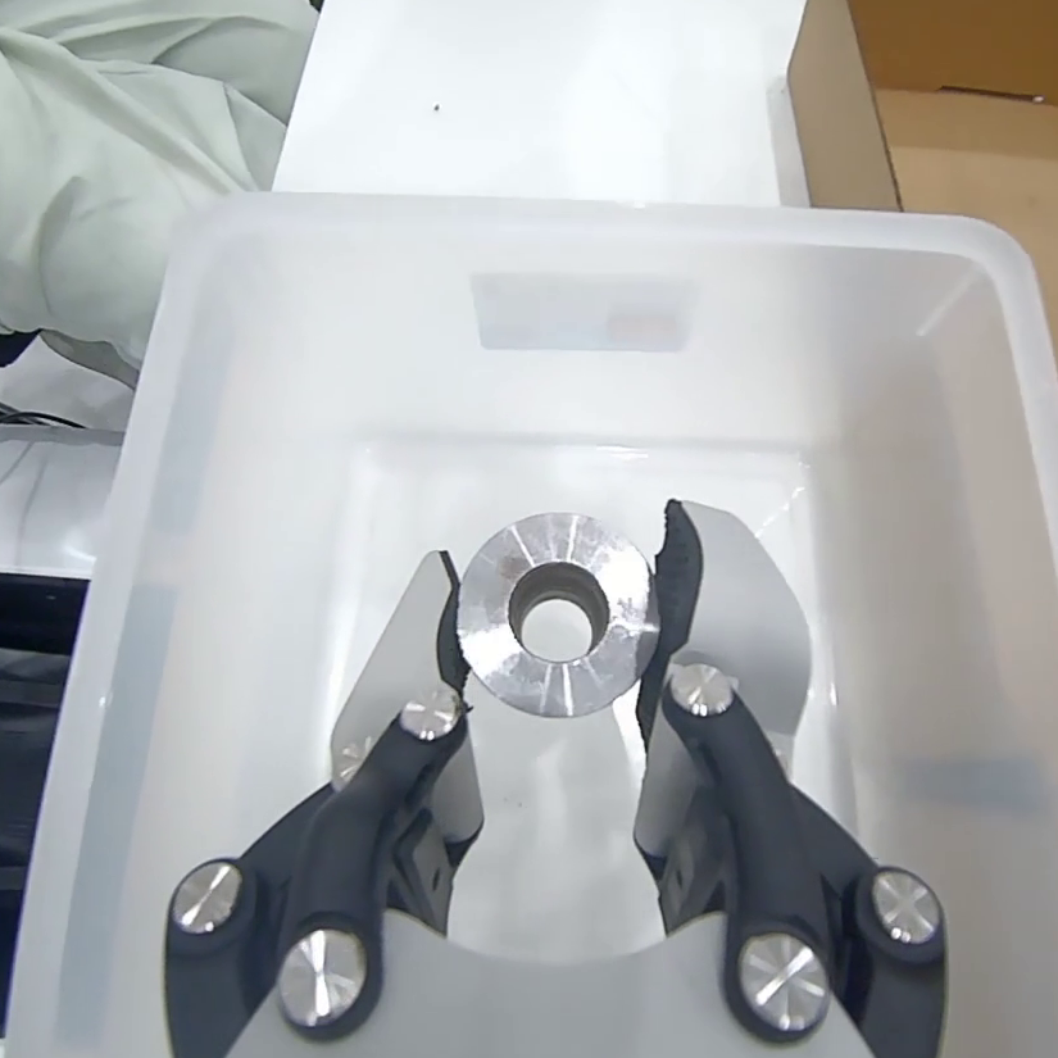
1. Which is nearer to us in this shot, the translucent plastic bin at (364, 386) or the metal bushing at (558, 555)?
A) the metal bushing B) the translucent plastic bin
A
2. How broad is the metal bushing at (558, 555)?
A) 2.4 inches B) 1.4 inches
B
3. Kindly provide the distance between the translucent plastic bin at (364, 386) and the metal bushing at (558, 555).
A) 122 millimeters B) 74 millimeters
A
